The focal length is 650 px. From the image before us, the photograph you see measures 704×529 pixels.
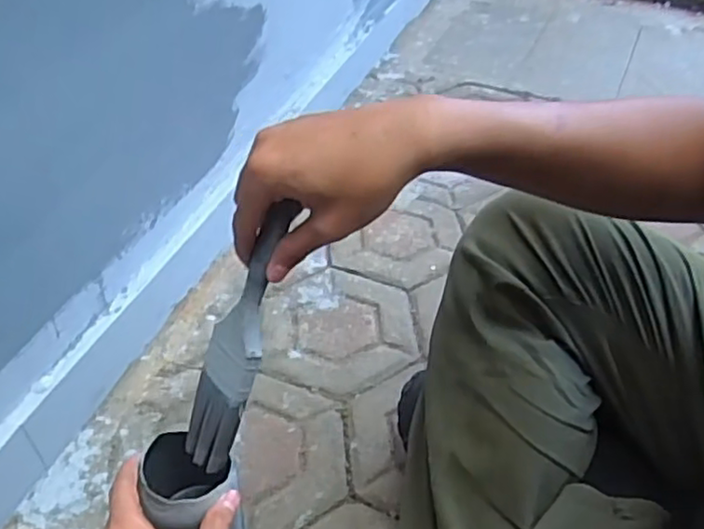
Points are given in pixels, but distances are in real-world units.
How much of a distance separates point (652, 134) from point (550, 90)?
2.985ft

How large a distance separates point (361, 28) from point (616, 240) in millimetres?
865

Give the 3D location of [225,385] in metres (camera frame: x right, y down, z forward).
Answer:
(-0.091, 0.087, 0.474)

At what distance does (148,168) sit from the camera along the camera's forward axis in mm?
758

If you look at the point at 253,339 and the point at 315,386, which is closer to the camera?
the point at 253,339

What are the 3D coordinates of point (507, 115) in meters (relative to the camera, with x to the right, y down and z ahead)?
(0.099, -0.095, 0.416)

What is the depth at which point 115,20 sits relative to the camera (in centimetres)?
65.5

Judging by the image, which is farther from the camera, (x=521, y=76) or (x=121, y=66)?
(x=521, y=76)

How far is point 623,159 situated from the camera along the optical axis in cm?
44.4

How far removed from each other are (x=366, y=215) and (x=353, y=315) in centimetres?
43.3

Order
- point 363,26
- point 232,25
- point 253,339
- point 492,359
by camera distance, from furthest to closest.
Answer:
point 363,26 → point 232,25 → point 492,359 → point 253,339

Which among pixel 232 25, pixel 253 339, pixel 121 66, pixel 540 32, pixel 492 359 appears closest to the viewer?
pixel 253 339

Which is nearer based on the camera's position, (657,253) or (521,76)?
(657,253)

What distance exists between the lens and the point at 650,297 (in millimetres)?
546

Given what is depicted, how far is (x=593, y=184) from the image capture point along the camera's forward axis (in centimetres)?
45.5

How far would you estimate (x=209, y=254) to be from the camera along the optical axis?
89.6 cm

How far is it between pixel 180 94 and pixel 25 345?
34.1 cm

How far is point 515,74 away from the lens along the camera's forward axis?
130.8 cm

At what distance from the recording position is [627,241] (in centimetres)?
56.1

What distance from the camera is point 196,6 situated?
30.23 inches

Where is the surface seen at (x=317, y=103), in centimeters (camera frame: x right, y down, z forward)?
(-6.1, -28.0, 114.1)

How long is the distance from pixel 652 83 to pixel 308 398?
101.8cm

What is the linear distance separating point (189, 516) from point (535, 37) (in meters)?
1.289
